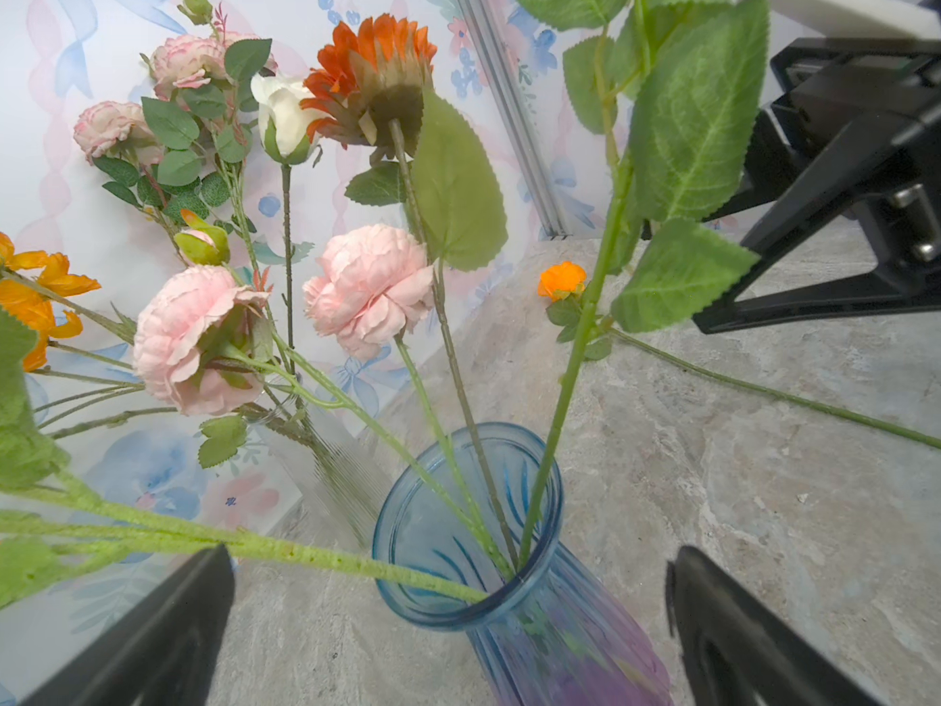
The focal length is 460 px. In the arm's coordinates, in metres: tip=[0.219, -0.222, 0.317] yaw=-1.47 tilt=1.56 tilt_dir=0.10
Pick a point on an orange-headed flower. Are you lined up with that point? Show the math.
Orange-headed flower: at (370, 82)
Spot straight below the gripper: below the picture
Error right in the picture ~ -0.001 m
Error up in the picture ~ 0.227 m
Picture right, in the arm's axes = (cos(yaw), sin(yaw)) = (cos(-1.47), sin(-1.47)) = (0.101, -0.995)
Picture up, in the arm's axes = (-sin(yaw), cos(yaw)) = (0.995, 0.101)
Move = error right * picture right + error up * picture up = -0.001 * (0.101, -0.995) + 0.227 * (0.995, 0.101) = (0.226, 0.024) m
Target = tip + move = (0.219, -0.222) + (0.226, 0.024) = (0.445, -0.198) m
Length of the move = sqrt(0.226**2 + 0.024**2) = 0.227 m
Lined up (within 0.02 m)? 0.227 >= 0.02, so no
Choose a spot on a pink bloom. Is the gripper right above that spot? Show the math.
Pink bloom: at (370, 301)
Spot straight below the gripper: below the picture
Error right in the picture ~ -0.042 m
Error up in the picture ~ 0.156 m
Picture right, in the arm's axes = (cos(yaw), sin(yaw)) = (cos(-1.47), sin(-1.47)) = (0.101, -0.995)
Picture up, in the arm's axes = (-sin(yaw), cos(yaw)) = (0.995, 0.101)
Move = error right * picture right + error up * picture up = -0.042 * (0.101, -0.995) + 0.156 * (0.995, 0.101) = (0.151, 0.058) m
Target = tip + move = (0.219, -0.222) + (0.151, 0.058) = (0.370, -0.164) m
Length of the move = sqrt(0.151**2 + 0.058**2) = 0.162 m
Lined up (within 0.02 m)? 0.162 >= 0.02, so no
